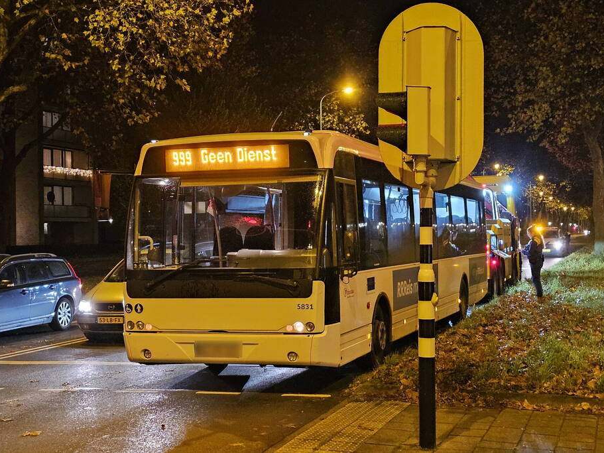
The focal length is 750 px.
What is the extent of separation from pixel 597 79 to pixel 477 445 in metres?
23.6

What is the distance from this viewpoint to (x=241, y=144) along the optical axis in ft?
28.9

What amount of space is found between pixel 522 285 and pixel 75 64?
1414cm

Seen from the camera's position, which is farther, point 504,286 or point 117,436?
point 504,286

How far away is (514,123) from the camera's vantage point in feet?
97.3

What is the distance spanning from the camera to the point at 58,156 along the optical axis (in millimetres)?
60287

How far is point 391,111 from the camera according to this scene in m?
6.00

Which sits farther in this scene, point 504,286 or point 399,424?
point 504,286

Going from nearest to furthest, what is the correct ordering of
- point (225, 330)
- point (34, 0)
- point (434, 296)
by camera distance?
point (434, 296) → point (225, 330) → point (34, 0)

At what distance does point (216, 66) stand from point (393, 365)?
13863 millimetres

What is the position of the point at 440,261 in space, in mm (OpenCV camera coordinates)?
(2493, 632, 13446)

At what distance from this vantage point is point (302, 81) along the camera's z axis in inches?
1303

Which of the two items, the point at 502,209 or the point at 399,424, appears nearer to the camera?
the point at 399,424

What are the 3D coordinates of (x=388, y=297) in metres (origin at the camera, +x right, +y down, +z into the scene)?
(1.22, 1.00, 10.55)

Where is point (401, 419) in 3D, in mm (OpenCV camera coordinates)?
(942, 1828, 7087)

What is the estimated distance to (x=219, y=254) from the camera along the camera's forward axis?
8.73 metres

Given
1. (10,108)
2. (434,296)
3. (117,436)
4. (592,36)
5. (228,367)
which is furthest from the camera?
(10,108)

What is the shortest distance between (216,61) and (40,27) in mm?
5233

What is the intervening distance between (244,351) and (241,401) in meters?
0.66

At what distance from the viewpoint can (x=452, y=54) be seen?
6.30 metres

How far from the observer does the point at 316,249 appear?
833cm

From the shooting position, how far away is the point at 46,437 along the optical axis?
7.20m

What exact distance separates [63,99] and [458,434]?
1002 inches
